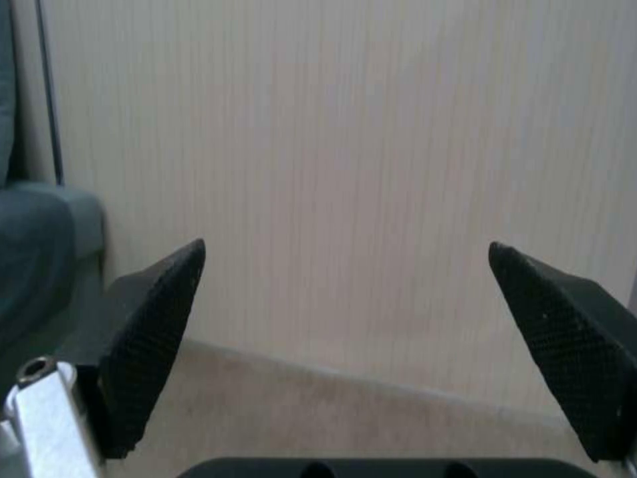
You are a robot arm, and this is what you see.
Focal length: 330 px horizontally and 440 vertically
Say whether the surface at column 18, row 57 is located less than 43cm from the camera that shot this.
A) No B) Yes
A) No
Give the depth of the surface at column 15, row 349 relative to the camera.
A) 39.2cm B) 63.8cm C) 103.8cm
B) 63.8cm
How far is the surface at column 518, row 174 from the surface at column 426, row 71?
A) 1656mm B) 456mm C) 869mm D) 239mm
D) 239mm
